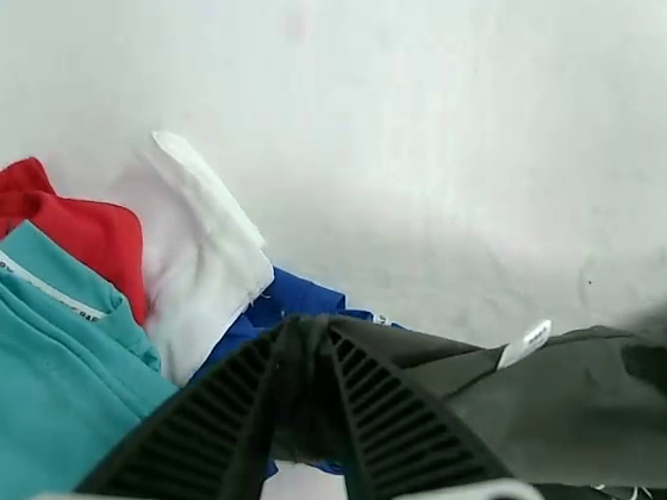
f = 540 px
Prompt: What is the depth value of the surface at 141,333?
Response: 27.7 centimetres

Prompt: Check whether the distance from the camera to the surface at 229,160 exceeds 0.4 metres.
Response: no

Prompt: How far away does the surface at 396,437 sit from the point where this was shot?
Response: 9.1 centimetres

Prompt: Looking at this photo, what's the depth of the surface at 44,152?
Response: 35.2 centimetres

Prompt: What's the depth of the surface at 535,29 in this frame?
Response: 30.2 centimetres

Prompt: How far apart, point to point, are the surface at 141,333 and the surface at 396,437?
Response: 21.7 centimetres

